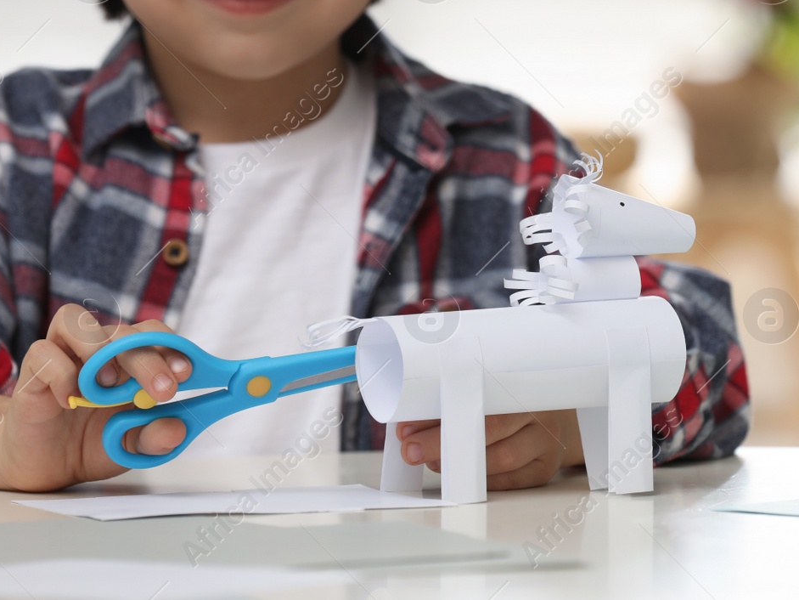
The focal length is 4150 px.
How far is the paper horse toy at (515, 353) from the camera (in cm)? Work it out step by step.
Edges: (356, 355), (687, 355)
Real size ~ 15.2 cm
Size in pixels = 687 - 356 = 331 px
Distance from the camera = focal length * real size / size in pixels = 4150 * 15.2 / 331 = 190.6 cm
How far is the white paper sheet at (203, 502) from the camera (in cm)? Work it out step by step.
Edges: (45, 511), (421, 494)
Real size ~ 17.0 cm
Size in pixels = sqrt((421 - 45)**2 + (511 - 494)**2) = 376 px
Distance from the camera = focal length * real size / size in pixels = 4150 * 17.0 / 376 = 187.6 cm
